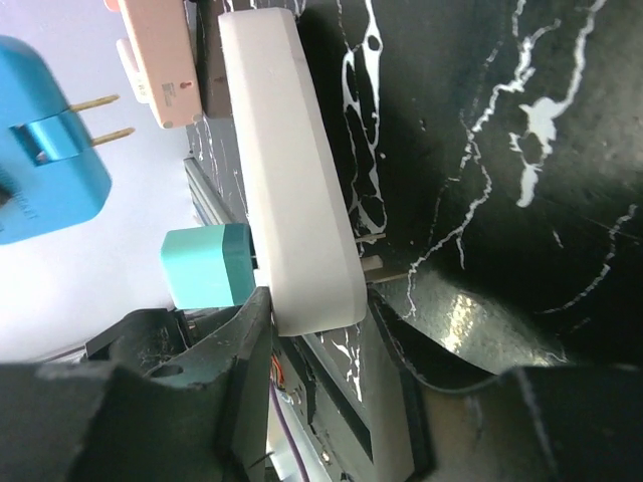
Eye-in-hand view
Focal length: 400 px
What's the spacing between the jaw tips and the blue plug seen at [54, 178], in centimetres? Around 10.5 cm.
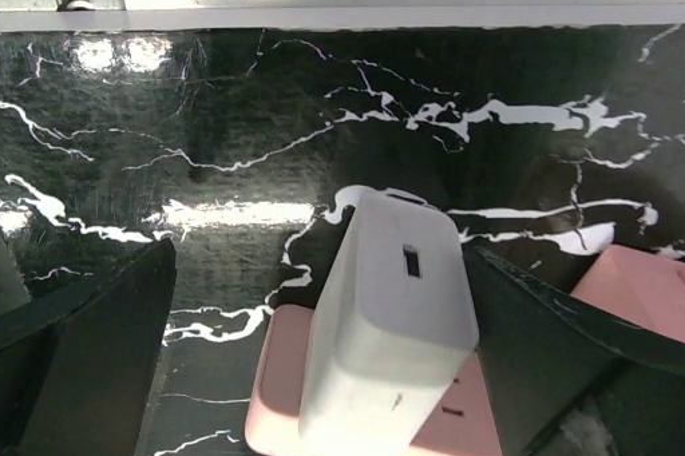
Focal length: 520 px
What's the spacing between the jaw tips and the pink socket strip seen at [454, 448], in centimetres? Around 7.7 cm.
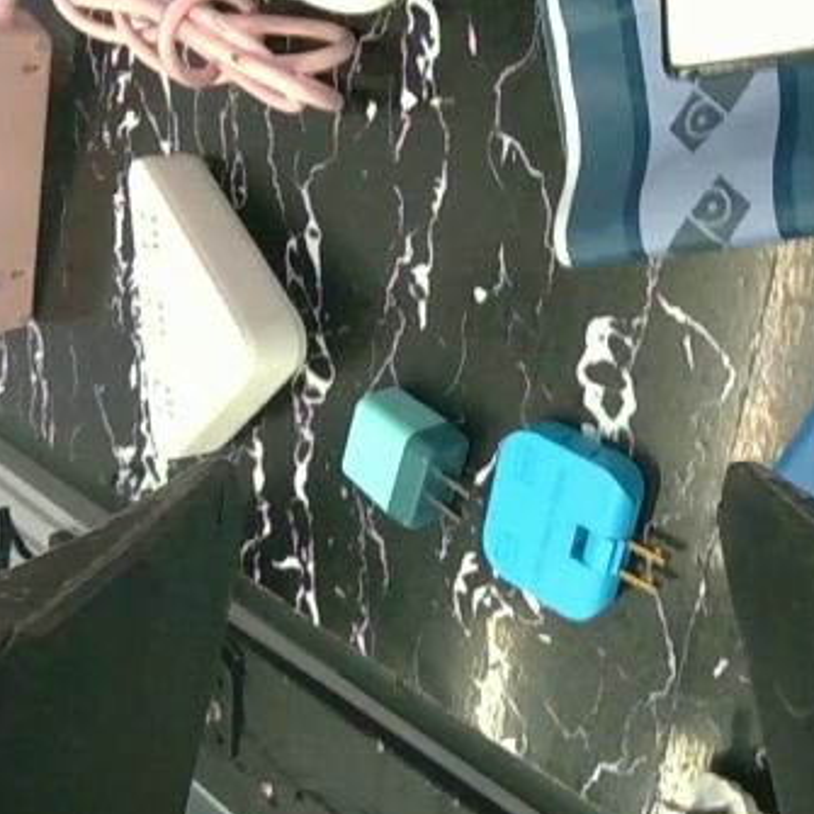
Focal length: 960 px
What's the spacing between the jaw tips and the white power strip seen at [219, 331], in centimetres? Around 28.3 cm.
